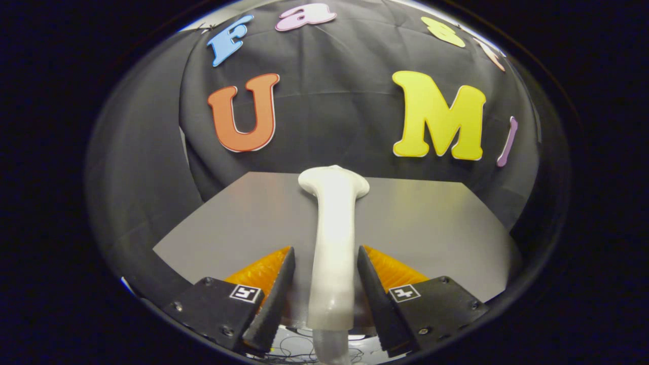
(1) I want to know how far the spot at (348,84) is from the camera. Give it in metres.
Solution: ~0.355 m
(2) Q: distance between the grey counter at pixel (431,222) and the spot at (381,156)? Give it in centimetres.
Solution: ~30.5 cm
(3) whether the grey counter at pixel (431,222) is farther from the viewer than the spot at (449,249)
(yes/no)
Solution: yes
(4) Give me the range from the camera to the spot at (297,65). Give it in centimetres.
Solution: ~32.9 cm
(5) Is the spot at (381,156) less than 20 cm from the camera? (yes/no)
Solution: no
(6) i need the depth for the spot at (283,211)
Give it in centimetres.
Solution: ~21.6 cm
